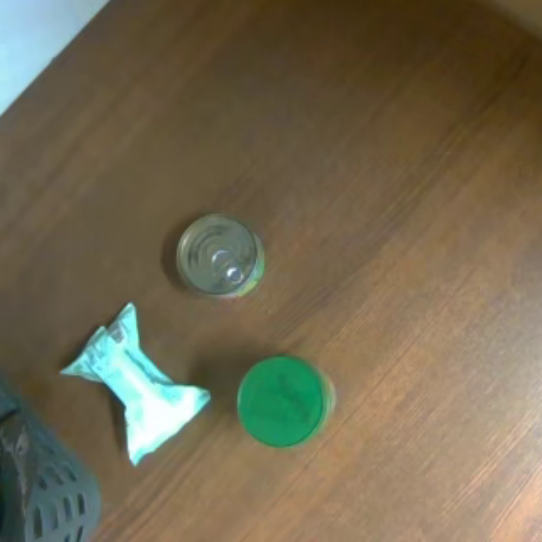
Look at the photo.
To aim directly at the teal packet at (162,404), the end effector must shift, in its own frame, down.
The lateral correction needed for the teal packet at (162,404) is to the left.
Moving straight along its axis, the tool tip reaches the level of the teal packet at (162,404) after 28.9 centimeters.
